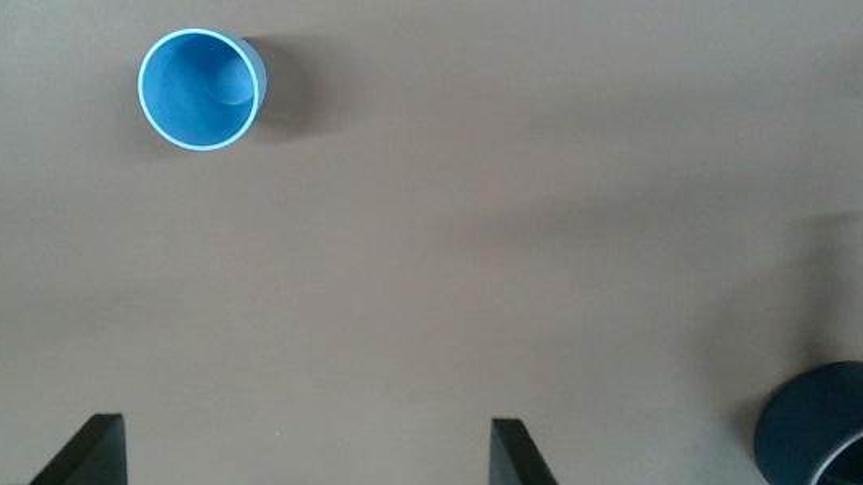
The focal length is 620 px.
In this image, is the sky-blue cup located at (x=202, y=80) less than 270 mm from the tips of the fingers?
no
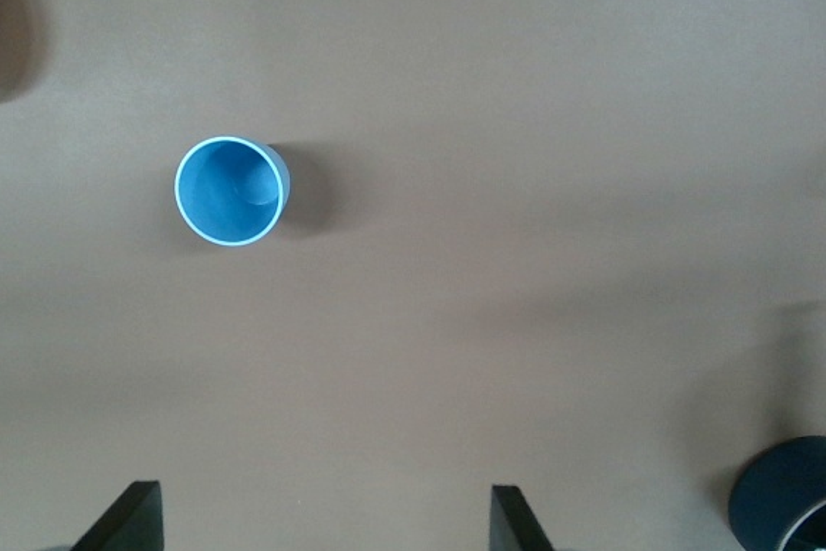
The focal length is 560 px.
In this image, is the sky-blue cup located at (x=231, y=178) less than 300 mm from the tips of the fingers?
no
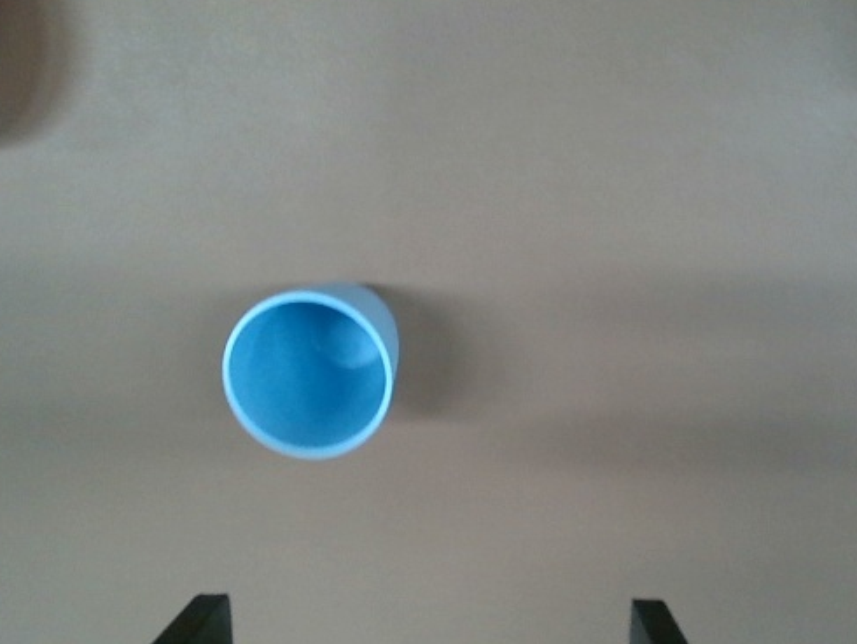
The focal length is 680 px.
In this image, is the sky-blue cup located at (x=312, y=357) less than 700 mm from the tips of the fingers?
yes
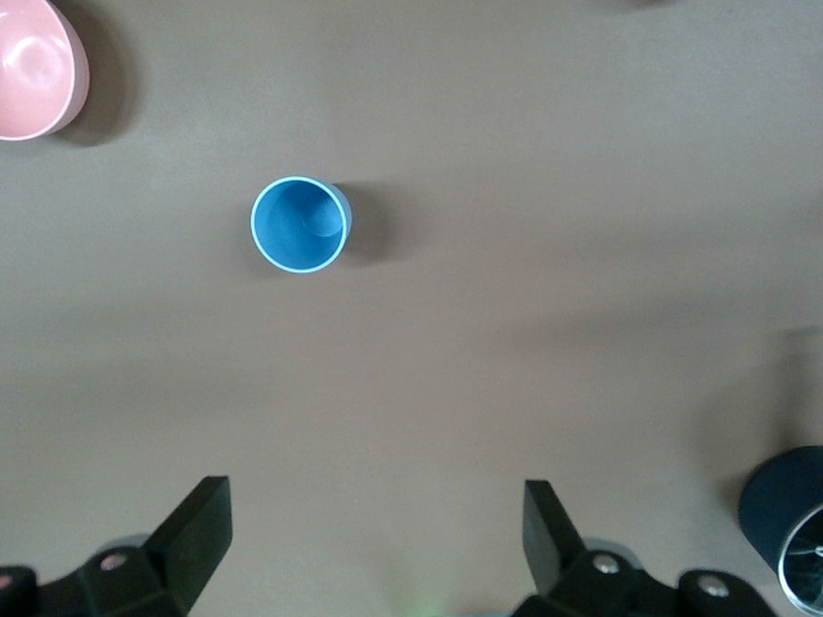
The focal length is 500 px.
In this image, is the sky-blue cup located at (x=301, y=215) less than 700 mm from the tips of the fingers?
yes
